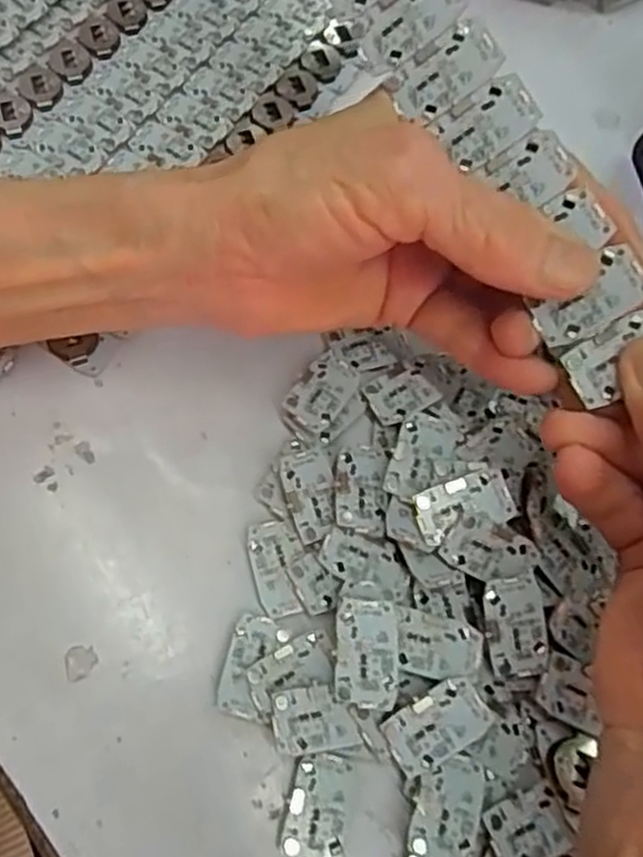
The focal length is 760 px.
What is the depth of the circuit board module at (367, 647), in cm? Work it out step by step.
Edge pixels: (369, 599), (368, 711)
Actual span ≈ 3.3 cm
Span in the image = √((369 - 368)² + (711 - 599)²) = 112 px
Distance = focal length × actual span / span in the image = 760 × 3.3 / 112 = 22.4 cm
